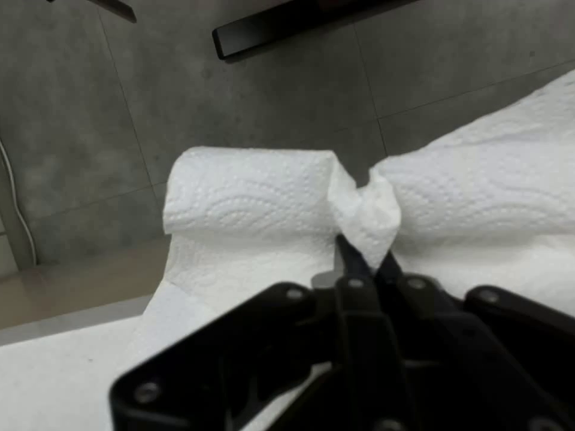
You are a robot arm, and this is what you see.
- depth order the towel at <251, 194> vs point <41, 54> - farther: point <41, 54>
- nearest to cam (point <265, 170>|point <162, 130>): point <265, 170>
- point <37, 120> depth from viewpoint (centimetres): 120.8
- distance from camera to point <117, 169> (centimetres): 118.3
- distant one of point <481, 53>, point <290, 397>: point <481, 53>
